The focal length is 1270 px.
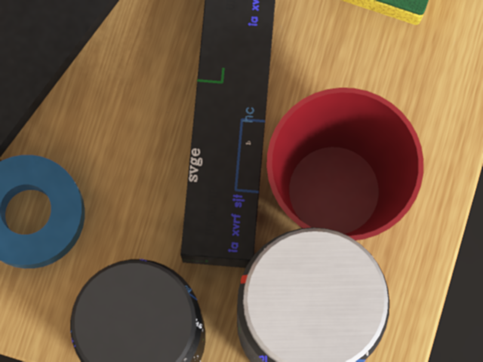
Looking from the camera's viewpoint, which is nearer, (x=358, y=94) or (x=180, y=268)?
(x=358, y=94)

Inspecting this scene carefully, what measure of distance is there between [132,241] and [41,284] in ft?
0.207

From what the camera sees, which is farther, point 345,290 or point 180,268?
point 180,268

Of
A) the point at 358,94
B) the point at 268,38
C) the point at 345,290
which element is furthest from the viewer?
the point at 268,38

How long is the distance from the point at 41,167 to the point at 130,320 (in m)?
0.163

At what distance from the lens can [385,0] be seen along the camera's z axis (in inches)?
31.96

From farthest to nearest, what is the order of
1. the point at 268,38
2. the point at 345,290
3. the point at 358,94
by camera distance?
the point at 268,38 > the point at 358,94 > the point at 345,290

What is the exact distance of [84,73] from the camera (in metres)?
0.829

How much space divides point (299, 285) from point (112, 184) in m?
0.207

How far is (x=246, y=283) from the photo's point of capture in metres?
0.650

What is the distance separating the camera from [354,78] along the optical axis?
0.829m

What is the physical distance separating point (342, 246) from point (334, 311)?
0.033 meters

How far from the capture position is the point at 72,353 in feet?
2.606

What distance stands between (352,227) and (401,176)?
0.204 feet

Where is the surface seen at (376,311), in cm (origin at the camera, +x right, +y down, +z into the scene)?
(6.9, 6.6, 64.6)

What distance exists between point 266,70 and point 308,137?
0.049 m

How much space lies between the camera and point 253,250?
0.768 m

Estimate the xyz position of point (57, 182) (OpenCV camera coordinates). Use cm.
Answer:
(-11.5, 0.1, 79.5)

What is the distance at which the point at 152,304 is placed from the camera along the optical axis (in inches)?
26.58

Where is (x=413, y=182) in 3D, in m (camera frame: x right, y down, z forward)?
(0.099, 0.001, 0.732)

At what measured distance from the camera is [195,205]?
77.3cm

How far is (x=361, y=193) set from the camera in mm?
810
